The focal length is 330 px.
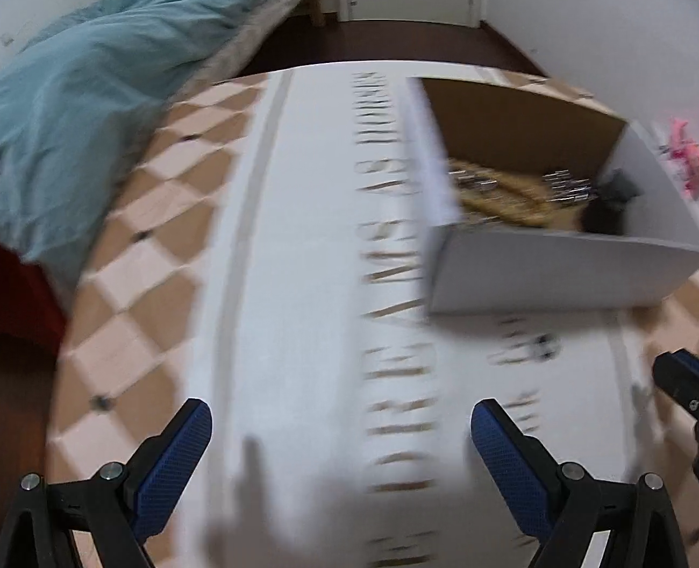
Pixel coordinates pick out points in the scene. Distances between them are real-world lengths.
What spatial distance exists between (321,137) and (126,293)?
18.5 centimetres

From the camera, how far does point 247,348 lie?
160mm

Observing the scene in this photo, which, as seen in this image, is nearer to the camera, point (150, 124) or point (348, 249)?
point (348, 249)

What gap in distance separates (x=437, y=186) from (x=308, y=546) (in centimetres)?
15.8

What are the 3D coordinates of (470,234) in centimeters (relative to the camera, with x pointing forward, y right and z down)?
(10.5, 4.1, -1.7)

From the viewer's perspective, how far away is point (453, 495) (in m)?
0.120

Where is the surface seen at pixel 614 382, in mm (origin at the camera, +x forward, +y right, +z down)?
(138, 153, 53)

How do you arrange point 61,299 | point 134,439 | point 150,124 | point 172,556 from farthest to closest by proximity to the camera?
1. point 150,124
2. point 61,299
3. point 134,439
4. point 172,556

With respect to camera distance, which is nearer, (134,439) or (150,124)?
(134,439)

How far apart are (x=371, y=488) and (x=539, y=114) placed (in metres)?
0.239

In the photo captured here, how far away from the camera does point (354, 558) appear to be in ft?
0.353

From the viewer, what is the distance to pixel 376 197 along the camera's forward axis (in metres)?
0.207

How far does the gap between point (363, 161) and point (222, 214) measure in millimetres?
105

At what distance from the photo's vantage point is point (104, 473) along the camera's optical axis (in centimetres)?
5.6

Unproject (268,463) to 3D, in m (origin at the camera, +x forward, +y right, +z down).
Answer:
(0.131, -0.037, 0.081)

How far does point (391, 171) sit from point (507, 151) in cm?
8.7

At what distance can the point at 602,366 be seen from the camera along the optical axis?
14.3cm

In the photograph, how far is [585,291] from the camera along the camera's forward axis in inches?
5.53

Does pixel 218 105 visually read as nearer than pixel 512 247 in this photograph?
No

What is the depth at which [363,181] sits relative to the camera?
0.215 meters

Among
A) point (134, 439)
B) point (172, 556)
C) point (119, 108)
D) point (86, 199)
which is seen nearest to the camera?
point (172, 556)

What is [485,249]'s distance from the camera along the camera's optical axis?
0.371ft

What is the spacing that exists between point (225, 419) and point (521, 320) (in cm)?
16.1
